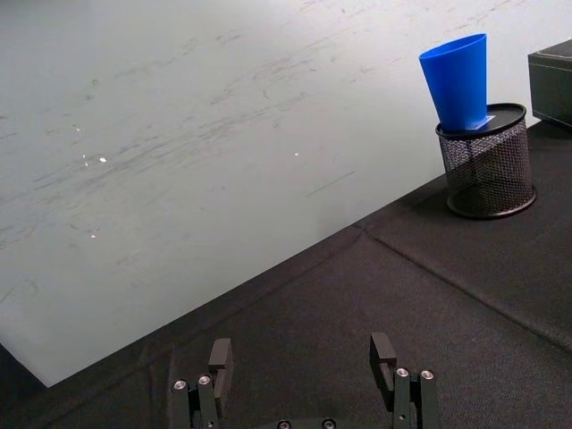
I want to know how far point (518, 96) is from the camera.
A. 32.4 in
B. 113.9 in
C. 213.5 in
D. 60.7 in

A

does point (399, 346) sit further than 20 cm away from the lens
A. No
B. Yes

B

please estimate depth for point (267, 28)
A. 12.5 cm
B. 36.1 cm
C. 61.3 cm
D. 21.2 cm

C

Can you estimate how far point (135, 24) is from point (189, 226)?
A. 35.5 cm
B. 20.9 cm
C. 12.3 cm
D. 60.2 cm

A

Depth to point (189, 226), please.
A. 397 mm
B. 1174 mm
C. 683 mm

C

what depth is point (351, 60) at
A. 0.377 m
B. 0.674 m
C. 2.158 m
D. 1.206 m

B

